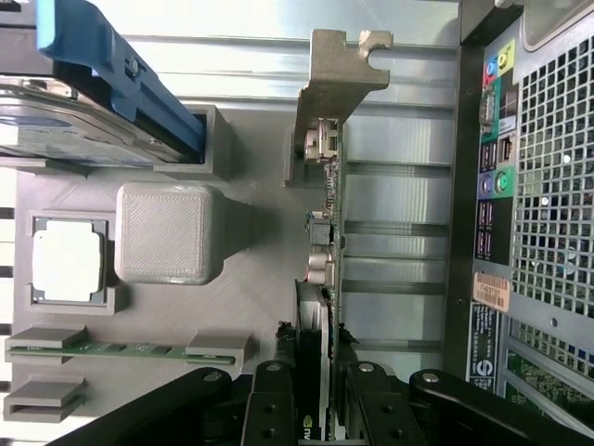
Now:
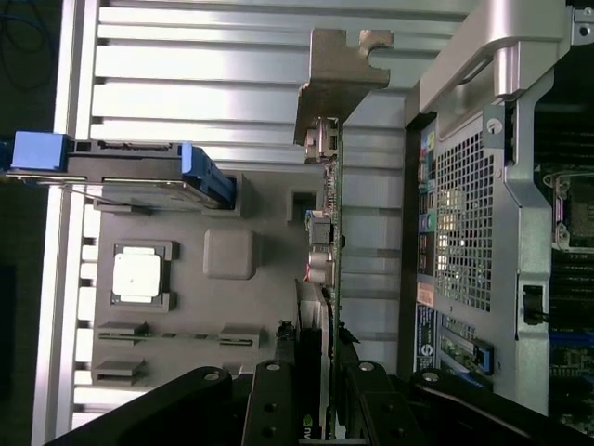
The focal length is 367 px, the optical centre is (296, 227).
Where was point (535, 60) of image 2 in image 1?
out of view
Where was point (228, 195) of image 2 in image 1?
[194, 141]
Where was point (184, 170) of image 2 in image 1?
[41, 44]
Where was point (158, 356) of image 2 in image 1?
[104, 374]
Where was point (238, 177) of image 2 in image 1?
[210, 114]
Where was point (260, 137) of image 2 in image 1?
[245, 62]
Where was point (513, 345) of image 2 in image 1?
out of view
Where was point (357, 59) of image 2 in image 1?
moved
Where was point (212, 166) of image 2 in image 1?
[141, 69]
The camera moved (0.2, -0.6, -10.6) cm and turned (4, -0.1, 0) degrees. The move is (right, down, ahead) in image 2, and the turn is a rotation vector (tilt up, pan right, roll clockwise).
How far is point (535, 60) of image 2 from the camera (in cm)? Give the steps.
In image 1: out of view, so can't triangulate
Depth ~ 19.1 cm
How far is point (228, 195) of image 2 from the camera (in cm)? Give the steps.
In image 1: (194, 141)
Lens distortion: small
Without the rotation = (194, 141) rotated by (-4, 0.1, 0) degrees = (196, 168)
Shift in x = 196 - 228 = -32 px
Pixels from centre = 196 - 296 = -100 px
Depth = (focal length * move right - pixels from centre * move ahead) / shift = (367 * 0.2 - (-100) * (-10.6)) / (-32) = (73.4 - 1060) / (-32) = -986.6 / (-32) = 30.8 cm
